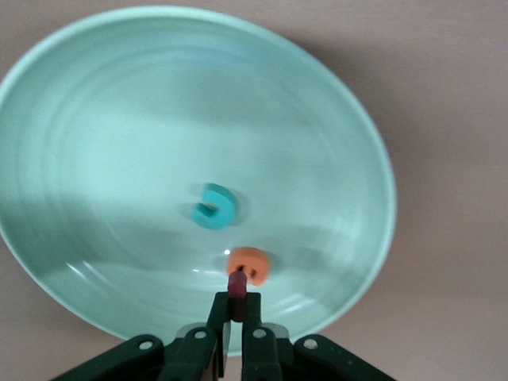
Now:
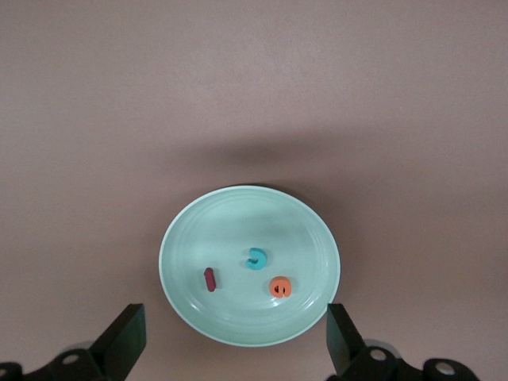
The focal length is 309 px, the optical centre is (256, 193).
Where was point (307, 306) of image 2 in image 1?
[287, 309]
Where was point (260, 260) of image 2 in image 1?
[223, 212]
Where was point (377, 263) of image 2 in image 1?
[427, 262]
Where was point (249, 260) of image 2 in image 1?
[200, 207]
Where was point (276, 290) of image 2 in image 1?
[238, 271]
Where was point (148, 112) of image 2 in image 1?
out of view
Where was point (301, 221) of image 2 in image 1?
[330, 152]
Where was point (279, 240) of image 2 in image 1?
[272, 181]
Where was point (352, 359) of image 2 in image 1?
on the gripper
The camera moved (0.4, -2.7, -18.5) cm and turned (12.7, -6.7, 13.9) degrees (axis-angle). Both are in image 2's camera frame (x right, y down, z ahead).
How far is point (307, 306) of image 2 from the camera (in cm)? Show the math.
Match in image 1: (287, 309)
Lens distortion: small
Corrected for the turn = (287, 309) rotated by (-12.7, 6.7, -13.9) degrees = (370, 382)
Parallax in y = 382 - 306 = 76 px
Pixels from centre = 382 - 193 = 189 px
Depth = (focal length * move down - pixels from centre * move ahead) / parallax = (309 * (-2.7) - 189 * (-18.5)) / 76 = (-834.3 - (-3496.5)) / 76 = 2662.2 / 76 = 35.0 cm
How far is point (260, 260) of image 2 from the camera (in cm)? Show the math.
Match in image 1: (223, 212)
Lens distortion: small
Corrected for the turn = (223, 212) rotated by (-12.7, 6.7, -13.9) degrees = (273, 285)
Parallax in y = 285 - 260 = 25 px
Pixels from centre = 285 - 193 = 92 px
Depth = (focal length * move down - pixels from centre * move ahead) / parallax = (309 * (-2.7) - 92 * (-18.5)) / 25 = (-834.3 - (-1702)) / 25 = 867.7 / 25 = 34.7 cm
